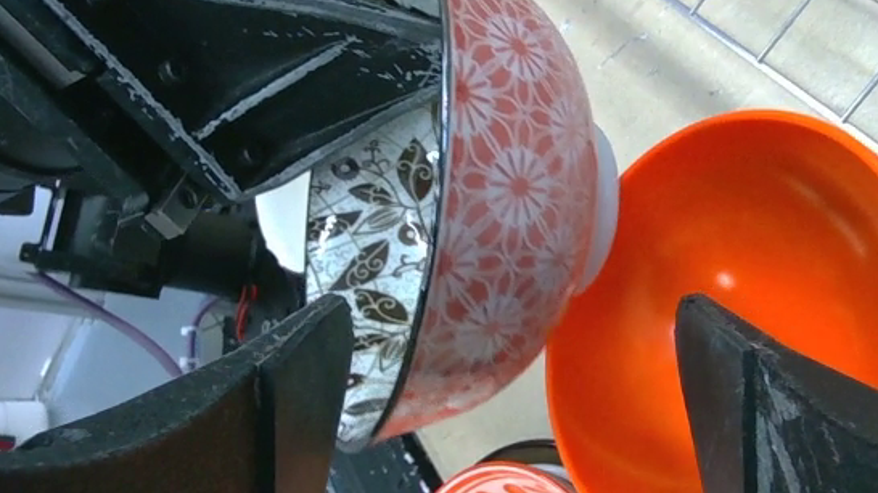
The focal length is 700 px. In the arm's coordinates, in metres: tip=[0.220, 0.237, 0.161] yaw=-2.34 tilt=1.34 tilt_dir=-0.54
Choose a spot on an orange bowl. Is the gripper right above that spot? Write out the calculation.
Orange bowl: pixel (771, 222)
Where the gripper would land: (807, 376)
Error right in the picture ≈ 0.025 m (measured in the arm's xy plane; from this camera angle, the point appears left of the landing spot)
Error up in the picture ≈ 0.033 m
Picture right, in the arm's axes = (cos(yaw), sin(yaw)) = (cos(-2.34), sin(-2.34)) = (-0.696, -0.718)
Picture up, in the arm's axes = (-sin(yaw), cos(yaw)) = (0.718, -0.696)
Move = error right × picture right + error up × picture up = 0.025 × (-0.696, -0.718) + 0.033 × (0.718, -0.696) = (0.006, -0.041) m
Target = tip + move = (0.220, 0.237) + (0.006, -0.041) = (0.226, 0.196) m
Distance to move = √(0.006² + (-0.041)²) = 0.041 m
Lined up (within 0.02 m)? 0.041 ≥ 0.02, so no
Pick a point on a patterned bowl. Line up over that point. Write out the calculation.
Patterned bowl: pixel (463, 207)
Where the gripper would land: (807, 376)
Error right in the picture ≈ 0.026 m (measured in the arm's xy plane; from this camera angle, the point appears left of the landing spot)
Error up in the picture ≈ 0.005 m
Picture right, in the arm's axes = (cos(yaw), sin(yaw)) = (cos(-2.34), sin(-2.34)) = (-0.696, -0.718)
Picture up, in the arm's axes = (-sin(yaw), cos(yaw)) = (0.718, -0.696)
Move = error right × picture right + error up × picture up = 0.026 × (-0.696, -0.718) + 0.005 × (0.718, -0.696) = (-0.015, -0.022) m
Target = tip + move = (0.220, 0.237) + (-0.015, -0.022) = (0.205, 0.215) m
Distance to move = √((-0.015)² + (-0.022)²) = 0.027 m
Lined up already (within 0.02 m)? 0.027 ≥ 0.02, so no
